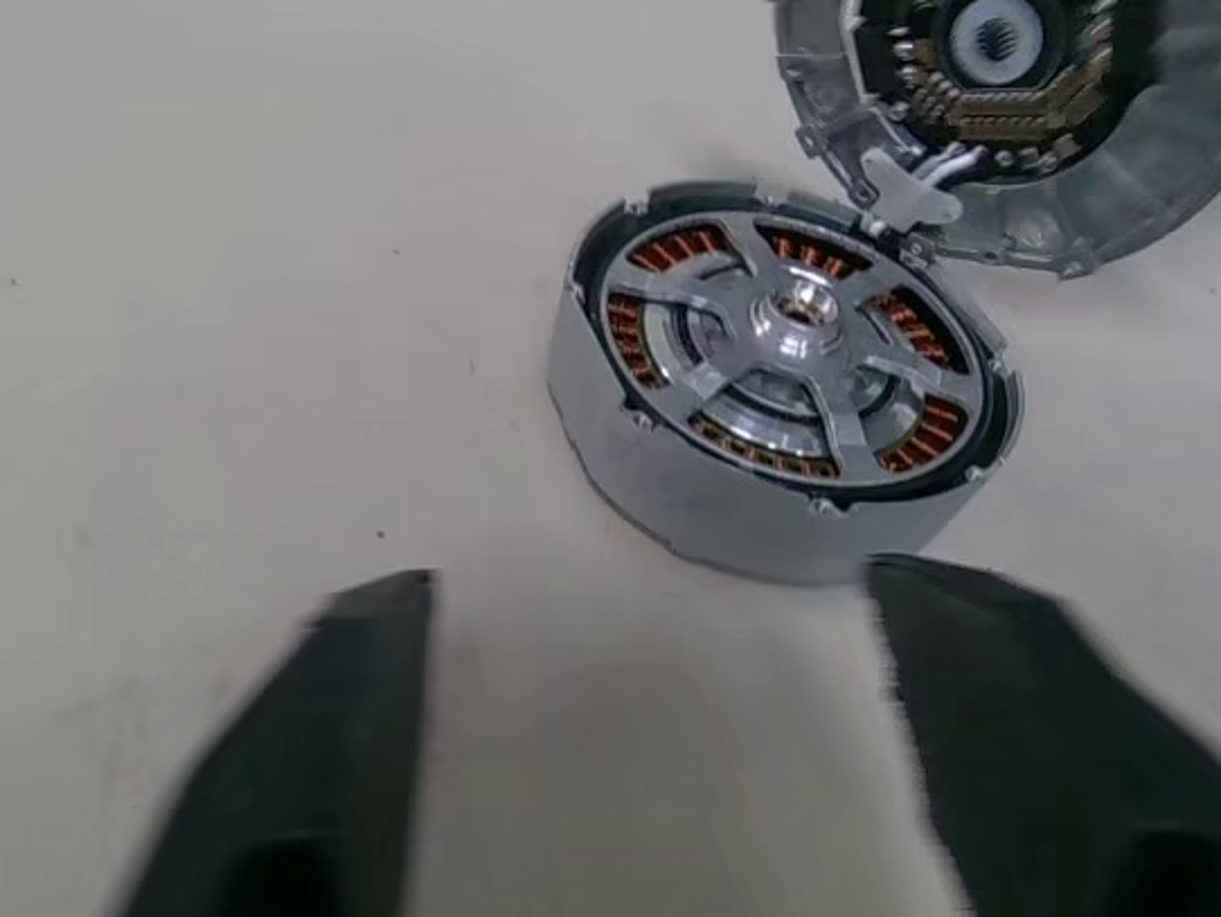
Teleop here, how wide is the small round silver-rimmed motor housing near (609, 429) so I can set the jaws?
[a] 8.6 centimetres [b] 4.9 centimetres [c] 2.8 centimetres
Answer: [a]
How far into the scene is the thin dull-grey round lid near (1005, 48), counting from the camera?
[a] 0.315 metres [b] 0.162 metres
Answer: [b]
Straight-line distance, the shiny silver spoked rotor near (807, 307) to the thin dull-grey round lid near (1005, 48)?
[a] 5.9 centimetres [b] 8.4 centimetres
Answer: [a]
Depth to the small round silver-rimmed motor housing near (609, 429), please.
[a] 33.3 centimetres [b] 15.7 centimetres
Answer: [b]
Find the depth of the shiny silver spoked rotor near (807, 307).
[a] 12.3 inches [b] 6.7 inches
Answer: [b]
